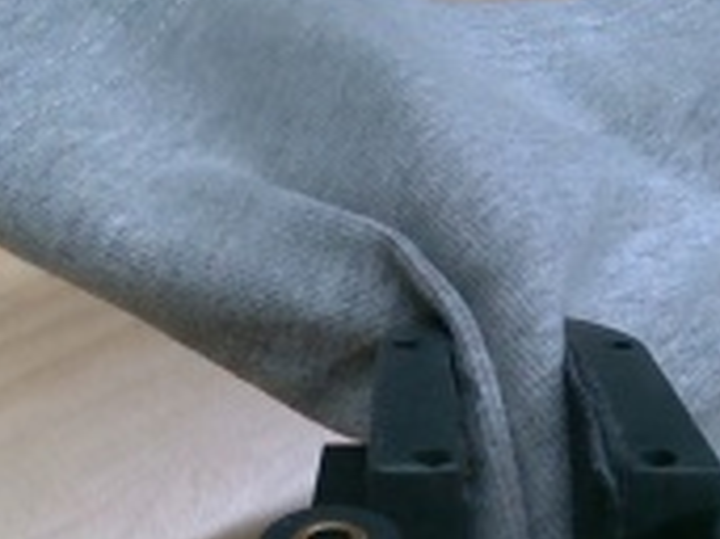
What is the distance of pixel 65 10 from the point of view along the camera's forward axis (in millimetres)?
124

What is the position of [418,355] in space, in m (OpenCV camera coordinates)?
(0.006, 0.009, 0.098)

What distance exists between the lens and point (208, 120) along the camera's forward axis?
124 millimetres

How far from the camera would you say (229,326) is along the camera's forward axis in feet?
0.364

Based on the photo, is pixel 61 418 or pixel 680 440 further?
pixel 61 418

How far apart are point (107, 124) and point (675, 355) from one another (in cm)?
8.0

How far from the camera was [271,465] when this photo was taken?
0.812 feet

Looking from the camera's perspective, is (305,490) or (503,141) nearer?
(503,141)

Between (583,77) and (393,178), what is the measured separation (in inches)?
2.83

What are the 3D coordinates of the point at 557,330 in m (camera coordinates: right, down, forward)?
(0.023, 0.007, 0.103)

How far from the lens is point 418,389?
9.1cm

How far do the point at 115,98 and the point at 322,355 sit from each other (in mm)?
42

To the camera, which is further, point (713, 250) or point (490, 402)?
point (713, 250)

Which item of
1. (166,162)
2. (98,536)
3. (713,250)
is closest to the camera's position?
(166,162)

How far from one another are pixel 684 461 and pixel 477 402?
0.025 meters

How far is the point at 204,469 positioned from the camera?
0.796 feet

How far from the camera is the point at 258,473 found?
0.245 metres

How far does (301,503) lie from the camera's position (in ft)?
0.795

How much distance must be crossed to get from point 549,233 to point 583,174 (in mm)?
29

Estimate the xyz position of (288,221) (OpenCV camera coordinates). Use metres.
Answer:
(-0.008, -0.006, 0.112)

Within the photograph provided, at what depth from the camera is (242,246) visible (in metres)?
0.109

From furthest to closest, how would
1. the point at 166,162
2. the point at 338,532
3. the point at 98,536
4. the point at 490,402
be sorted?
the point at 98,536 → the point at 166,162 → the point at 490,402 → the point at 338,532

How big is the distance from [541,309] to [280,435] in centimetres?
16.3
